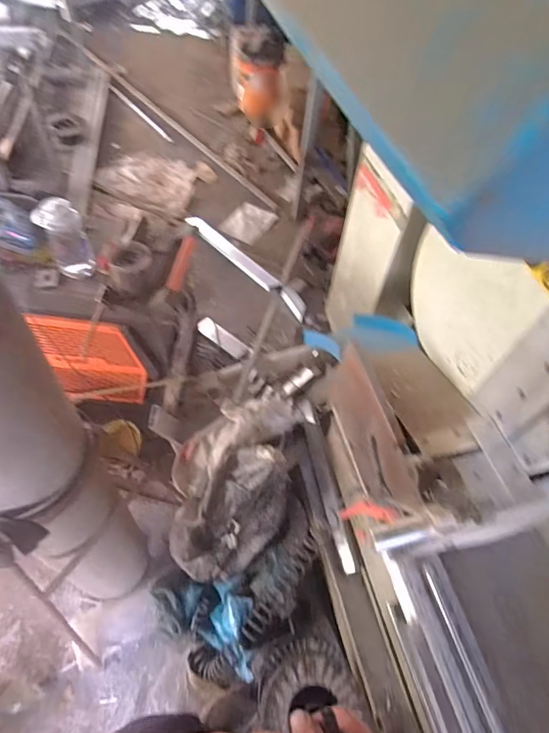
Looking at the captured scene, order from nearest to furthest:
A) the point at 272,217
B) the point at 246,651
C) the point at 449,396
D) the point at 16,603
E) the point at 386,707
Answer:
the point at 449,396 → the point at 386,707 → the point at 246,651 → the point at 16,603 → the point at 272,217

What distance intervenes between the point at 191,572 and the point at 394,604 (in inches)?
25.64

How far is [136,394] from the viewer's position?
1.54 m

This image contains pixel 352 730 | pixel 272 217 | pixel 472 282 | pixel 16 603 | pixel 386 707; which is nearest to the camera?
pixel 352 730

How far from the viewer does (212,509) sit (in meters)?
1.31

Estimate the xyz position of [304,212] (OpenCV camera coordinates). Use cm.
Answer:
(17.9, -90.0, 251.4)

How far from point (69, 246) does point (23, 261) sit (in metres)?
0.19

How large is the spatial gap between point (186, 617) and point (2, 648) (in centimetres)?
56.9

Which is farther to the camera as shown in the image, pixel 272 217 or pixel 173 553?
pixel 272 217

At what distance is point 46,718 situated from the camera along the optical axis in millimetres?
1219

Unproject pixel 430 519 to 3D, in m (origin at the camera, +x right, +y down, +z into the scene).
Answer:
(0.251, 0.247, 0.693)

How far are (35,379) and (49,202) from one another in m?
0.70

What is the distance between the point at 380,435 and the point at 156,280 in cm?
77.4

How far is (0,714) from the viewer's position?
1.24 m

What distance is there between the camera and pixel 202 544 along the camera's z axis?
1.34m

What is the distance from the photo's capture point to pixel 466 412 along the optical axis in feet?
3.04

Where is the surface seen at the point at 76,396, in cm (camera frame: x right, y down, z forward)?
(-68.9, 10.6, 149.1)

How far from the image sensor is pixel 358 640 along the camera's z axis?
1231 mm

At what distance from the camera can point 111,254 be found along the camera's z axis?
4.047 feet

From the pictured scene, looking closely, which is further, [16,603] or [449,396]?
[16,603]

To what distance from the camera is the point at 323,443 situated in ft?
4.83

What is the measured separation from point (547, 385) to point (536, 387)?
0.088ft

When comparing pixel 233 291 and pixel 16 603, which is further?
pixel 233 291
